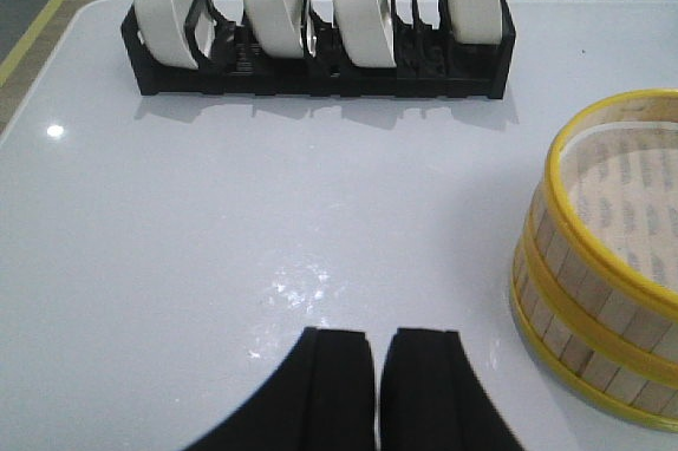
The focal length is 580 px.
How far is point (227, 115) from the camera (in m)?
0.624
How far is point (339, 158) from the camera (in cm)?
58.3
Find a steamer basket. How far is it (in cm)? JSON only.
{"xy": [667, 346], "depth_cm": 33.9}
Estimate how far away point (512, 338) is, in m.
0.448
